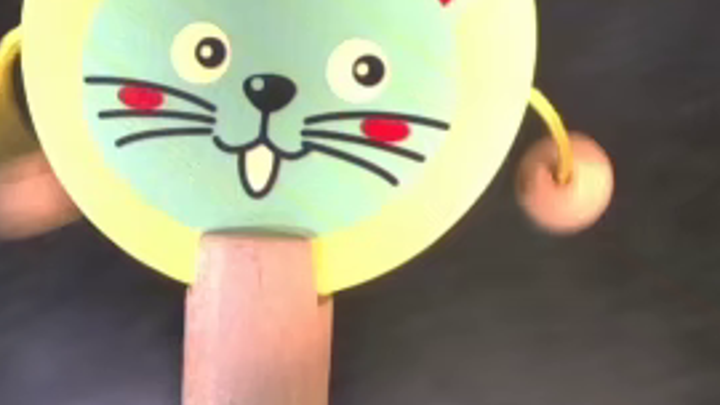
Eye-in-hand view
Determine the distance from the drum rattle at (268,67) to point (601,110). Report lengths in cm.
15.7 centimetres
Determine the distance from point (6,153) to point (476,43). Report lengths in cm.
15.4 centimetres
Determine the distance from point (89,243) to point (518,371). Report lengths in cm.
10.8 centimetres
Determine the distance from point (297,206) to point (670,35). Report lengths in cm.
17.0 centimetres
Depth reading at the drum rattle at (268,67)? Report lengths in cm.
8.3 centimetres
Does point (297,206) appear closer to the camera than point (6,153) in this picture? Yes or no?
Yes
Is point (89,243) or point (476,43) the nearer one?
Point (476,43)
